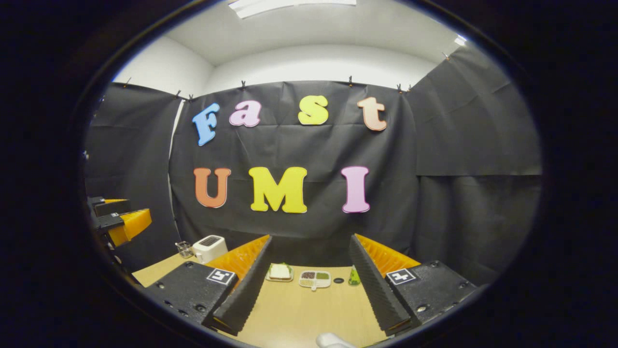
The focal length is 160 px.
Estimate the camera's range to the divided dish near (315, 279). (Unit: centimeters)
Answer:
Approx. 63.5 centimeters
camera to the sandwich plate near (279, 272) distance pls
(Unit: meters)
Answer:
Approx. 0.657 meters
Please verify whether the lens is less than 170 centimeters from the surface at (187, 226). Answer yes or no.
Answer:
Yes
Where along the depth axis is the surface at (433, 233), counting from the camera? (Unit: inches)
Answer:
Approx. 24.8 inches
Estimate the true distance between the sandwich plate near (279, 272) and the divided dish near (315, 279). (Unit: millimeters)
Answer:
Approx. 189 millimeters
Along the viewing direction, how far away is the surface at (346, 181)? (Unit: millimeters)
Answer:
Approx. 913 millimeters
